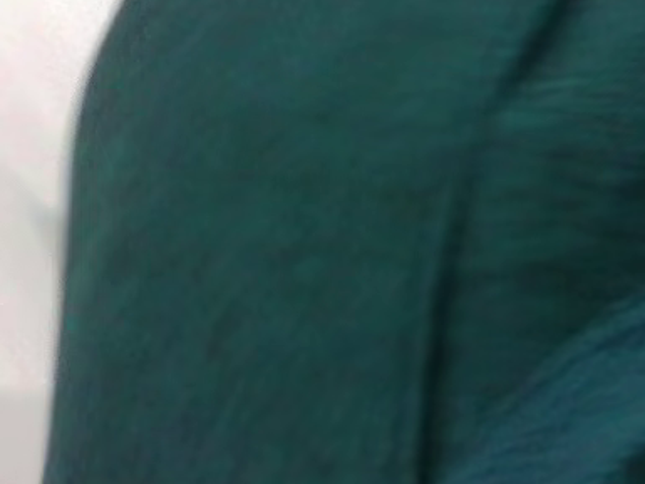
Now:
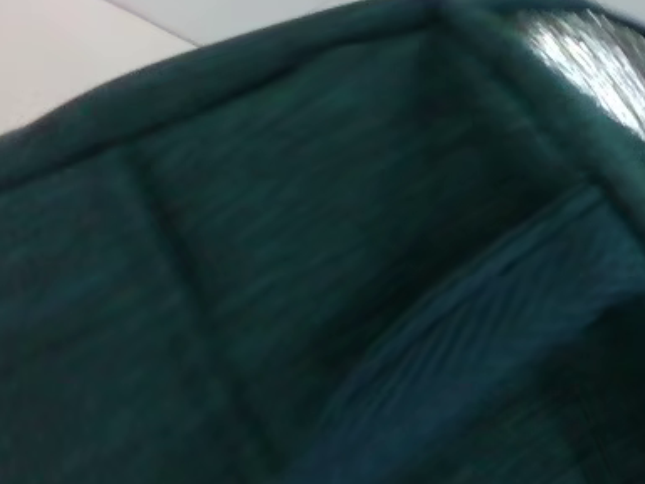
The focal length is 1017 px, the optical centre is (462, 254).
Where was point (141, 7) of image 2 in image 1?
out of view
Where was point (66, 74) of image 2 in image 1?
out of view
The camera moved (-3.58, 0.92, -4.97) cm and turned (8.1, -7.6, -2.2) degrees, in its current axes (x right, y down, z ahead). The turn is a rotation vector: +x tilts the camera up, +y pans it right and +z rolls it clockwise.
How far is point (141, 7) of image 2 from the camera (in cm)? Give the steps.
In image 1: out of view, so can't triangulate
Depth by eye ≈ 53.8 cm
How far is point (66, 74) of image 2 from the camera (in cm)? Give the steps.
In image 1: out of view, so can't triangulate
Depth by eye ≈ 44.5 cm
